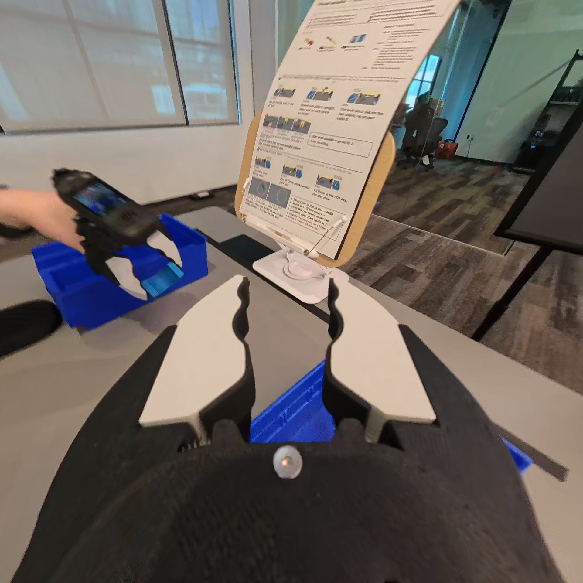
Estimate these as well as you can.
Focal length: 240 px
Q: From the camera, how far is point column 296, row 293 (metres)? Use a full sentence.
A: Seen from the camera, point column 296, row 293 lies at a depth of 0.58 m.
Q: please estimate depth for point column 44, row 148
Report lengths in metres. Use a full sentence.
A: From the lens, point column 44, row 148 is about 2.06 m away.
Q: Give the depth of point column 366, row 231 relative to the camera. Report lengths in metres. Use a full sentence.
A: Along the camera's viewing axis, point column 366, row 231 is 2.55 m out.
Q: What's the depth of point column 529, row 24 in this frame (metres)? Use a full sentence.
A: The image puts point column 529, row 24 at a depth of 4.29 m.
Q: Need the farther of point column 348, row 101 and point column 113, row 99 from the camera. Use a full sentence.
A: Of point column 348, row 101 and point column 113, row 99, the more distant from the viewpoint is point column 113, row 99.
